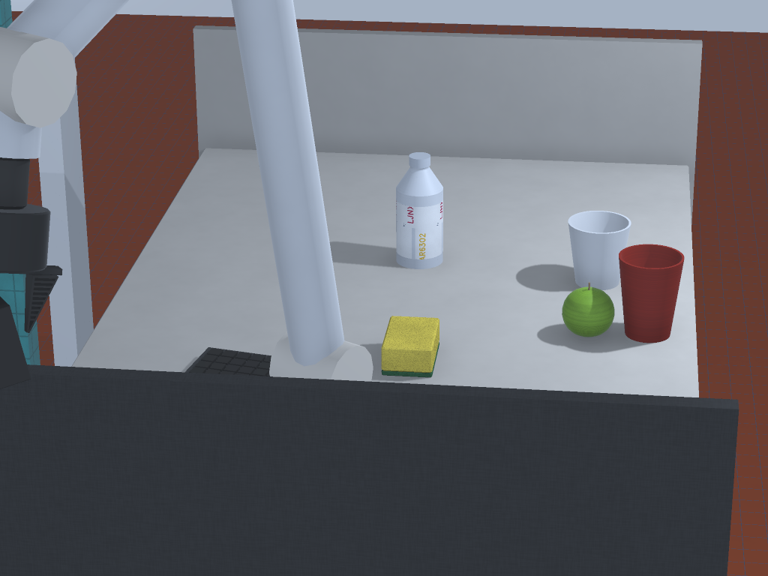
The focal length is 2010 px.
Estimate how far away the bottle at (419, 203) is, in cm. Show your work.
True span ≈ 16.4 cm
Edge pixels: (419, 152), (419, 268)
Span in the image = 268 − 152 = 116 px
Distance = focal length × true span ÷ span in the image = 2010 × 16.4 ÷ 116 = 284.2 cm
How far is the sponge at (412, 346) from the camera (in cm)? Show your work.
True span ≈ 7.1 cm
Edge pixels: (382, 345), (438, 348)
Span in the image = √((438 − 382)² + (348 − 345)²) = 56 px
Distance = focal length × true span ÷ span in the image = 2010 × 7.1 ÷ 56 = 254.8 cm
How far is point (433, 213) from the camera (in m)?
2.792
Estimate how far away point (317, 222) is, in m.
2.090
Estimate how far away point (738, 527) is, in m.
3.911
